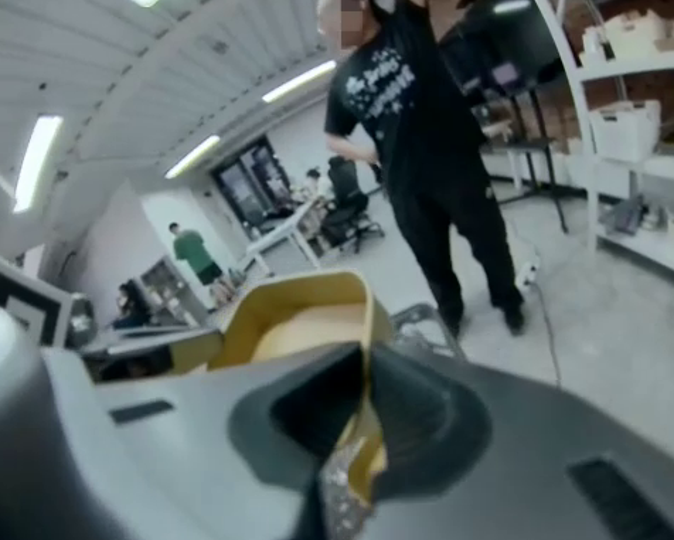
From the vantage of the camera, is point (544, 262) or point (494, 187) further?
point (494, 187)

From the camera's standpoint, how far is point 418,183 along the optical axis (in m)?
0.602

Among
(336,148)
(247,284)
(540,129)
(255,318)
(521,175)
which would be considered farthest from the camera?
(247,284)

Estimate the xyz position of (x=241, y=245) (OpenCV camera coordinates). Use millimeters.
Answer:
(-2452, -567, 5282)

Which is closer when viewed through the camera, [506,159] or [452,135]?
[452,135]

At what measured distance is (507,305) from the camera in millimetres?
832

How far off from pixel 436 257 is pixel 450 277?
16.3 cm

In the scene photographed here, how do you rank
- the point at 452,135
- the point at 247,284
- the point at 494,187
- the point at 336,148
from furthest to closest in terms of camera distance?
the point at 247,284 > the point at 494,187 > the point at 336,148 > the point at 452,135

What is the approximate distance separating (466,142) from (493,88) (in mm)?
1355

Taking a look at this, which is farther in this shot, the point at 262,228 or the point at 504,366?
the point at 262,228

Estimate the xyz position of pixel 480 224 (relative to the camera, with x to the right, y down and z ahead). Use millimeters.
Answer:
(475, -141, 596)

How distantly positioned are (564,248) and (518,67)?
1232 mm

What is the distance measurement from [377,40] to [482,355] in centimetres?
133.2

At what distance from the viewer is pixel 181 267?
11.074 ft

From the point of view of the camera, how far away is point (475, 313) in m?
1.057

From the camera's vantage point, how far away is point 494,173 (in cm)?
200.9

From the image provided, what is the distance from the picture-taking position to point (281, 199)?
3171 mm

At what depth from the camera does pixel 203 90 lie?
2.058m

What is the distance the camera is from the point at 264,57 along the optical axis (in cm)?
199.9

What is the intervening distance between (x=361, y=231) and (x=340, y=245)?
0.407m

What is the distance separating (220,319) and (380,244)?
2.727 metres

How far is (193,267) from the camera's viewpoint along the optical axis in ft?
10.641

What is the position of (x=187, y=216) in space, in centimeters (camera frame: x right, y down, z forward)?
(-309.2, -99.9, 389.9)
